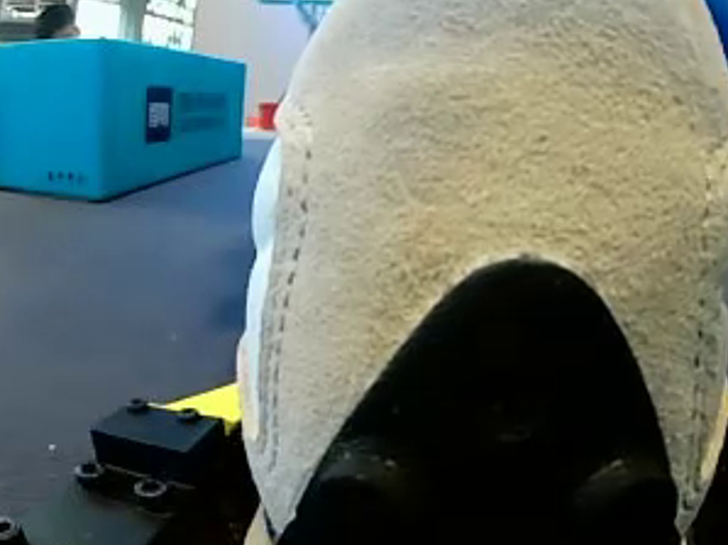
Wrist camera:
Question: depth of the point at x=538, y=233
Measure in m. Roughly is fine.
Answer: 0.06 metres

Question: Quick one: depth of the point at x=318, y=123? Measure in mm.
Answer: 64 millimetres

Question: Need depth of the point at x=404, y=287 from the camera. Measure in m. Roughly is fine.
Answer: 0.06 metres

